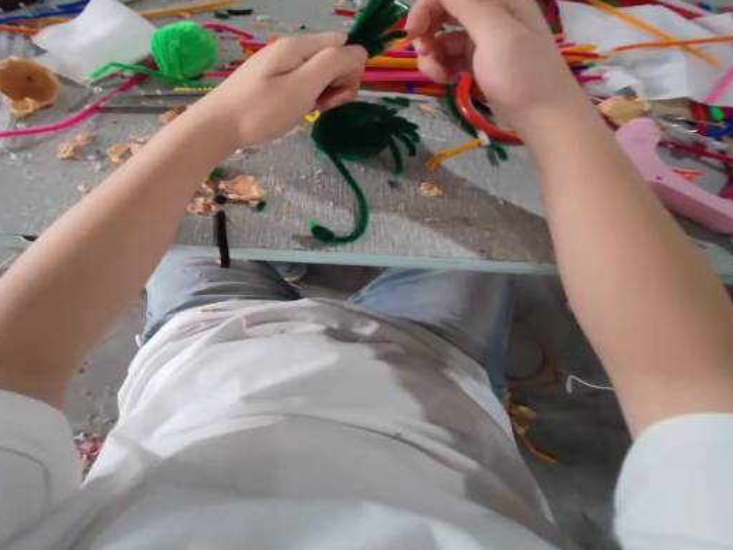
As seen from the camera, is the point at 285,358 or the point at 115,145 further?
the point at 285,358

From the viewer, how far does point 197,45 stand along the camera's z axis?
329 millimetres

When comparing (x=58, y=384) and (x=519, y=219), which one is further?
(x=519, y=219)

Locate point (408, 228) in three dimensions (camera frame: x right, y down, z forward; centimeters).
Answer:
(2.9, -4.4, 32.2)

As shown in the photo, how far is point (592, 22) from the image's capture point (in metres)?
0.457

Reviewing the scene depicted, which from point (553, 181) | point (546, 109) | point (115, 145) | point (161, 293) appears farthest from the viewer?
point (161, 293)

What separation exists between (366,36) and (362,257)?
7.12 inches

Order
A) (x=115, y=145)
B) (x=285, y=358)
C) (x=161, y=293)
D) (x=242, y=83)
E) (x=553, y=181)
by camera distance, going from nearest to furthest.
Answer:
(x=242, y=83)
(x=553, y=181)
(x=115, y=145)
(x=285, y=358)
(x=161, y=293)

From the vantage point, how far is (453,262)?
12.47 inches

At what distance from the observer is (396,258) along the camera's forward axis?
0.311 m

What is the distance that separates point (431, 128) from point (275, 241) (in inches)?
7.60

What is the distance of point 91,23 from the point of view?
35.2 centimetres

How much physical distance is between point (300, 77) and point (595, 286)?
23.6 cm

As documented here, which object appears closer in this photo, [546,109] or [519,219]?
[546,109]

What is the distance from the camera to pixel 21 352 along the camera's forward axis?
9.08 inches

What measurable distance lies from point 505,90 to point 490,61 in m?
0.023

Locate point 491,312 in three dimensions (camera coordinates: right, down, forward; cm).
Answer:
(15.1, 5.7, 60.7)

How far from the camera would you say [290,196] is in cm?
31.9

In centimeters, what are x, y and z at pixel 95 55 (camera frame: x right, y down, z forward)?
(-24.6, -26.3, 34.0)

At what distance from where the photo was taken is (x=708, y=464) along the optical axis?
0.836ft

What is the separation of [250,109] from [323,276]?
0.989 m

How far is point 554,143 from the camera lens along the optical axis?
264 mm

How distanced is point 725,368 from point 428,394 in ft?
0.649
